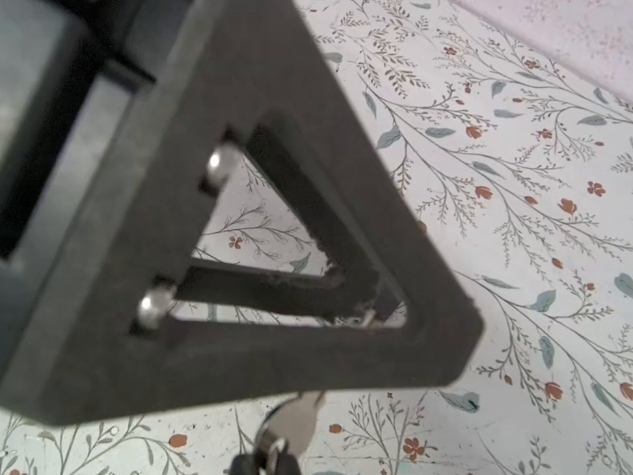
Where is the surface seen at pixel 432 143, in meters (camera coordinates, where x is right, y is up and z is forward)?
(0.111, 0.087, 0.445)

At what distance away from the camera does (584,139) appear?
476 millimetres

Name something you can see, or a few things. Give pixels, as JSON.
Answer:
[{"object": "silver key", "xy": [295, 416]}]

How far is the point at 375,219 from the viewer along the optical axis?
3.02 inches

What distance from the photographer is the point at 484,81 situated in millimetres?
509

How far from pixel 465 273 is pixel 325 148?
1.060ft

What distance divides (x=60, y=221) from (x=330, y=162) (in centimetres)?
3.9

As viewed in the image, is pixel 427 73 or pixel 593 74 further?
pixel 593 74

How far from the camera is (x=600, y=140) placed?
1.572ft

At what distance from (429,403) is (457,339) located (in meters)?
0.23

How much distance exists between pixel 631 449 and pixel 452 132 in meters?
0.28

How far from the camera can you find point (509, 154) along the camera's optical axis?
449mm

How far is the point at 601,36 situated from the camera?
1.796ft

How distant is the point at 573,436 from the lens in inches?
12.20

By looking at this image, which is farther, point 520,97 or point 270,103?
point 520,97

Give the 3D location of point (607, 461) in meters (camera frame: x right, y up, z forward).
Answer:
(0.183, -0.134, 0.305)

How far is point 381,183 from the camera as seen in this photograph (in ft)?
0.25

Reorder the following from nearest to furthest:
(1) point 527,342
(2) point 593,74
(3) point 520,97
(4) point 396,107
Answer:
(1) point 527,342, (4) point 396,107, (3) point 520,97, (2) point 593,74
